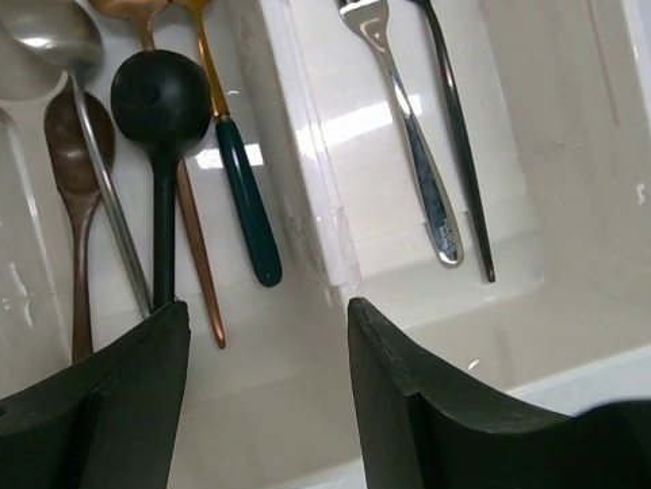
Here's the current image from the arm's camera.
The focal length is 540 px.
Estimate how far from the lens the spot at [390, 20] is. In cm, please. It's about 28.7cm away.
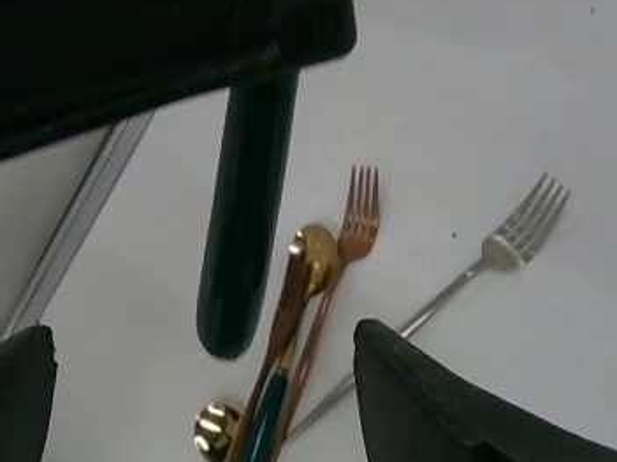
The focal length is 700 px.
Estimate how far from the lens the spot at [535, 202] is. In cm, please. It's about 40.1cm away.
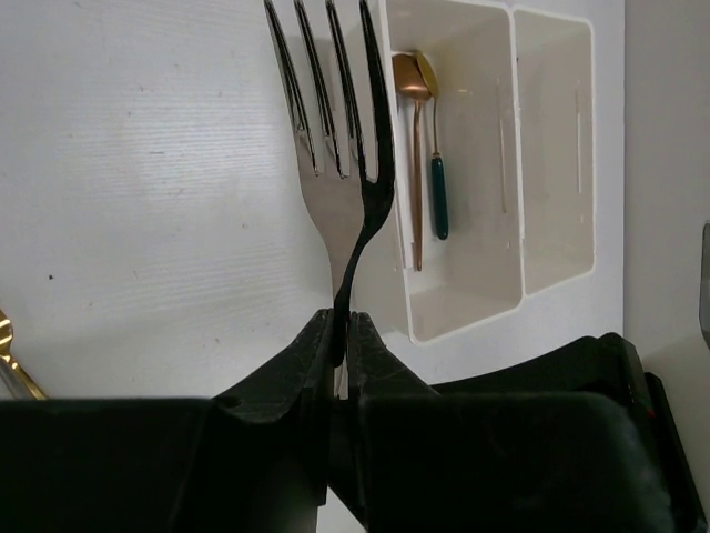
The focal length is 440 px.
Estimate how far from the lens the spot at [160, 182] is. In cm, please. It's about 31.0cm away.
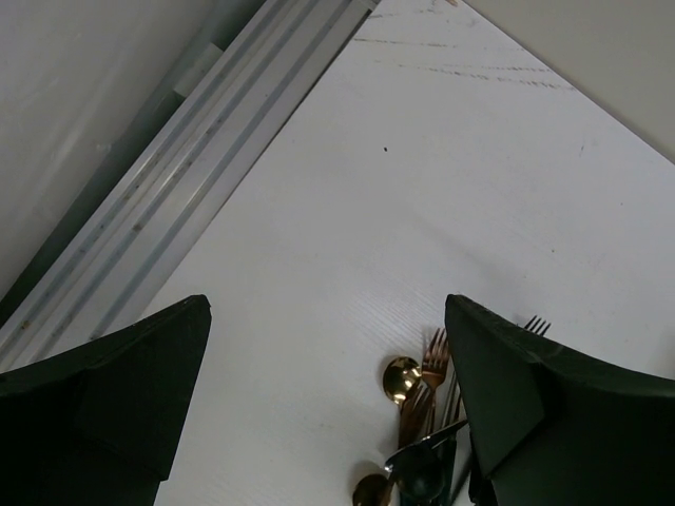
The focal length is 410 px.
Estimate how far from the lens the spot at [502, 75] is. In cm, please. It's about 48.4cm away.
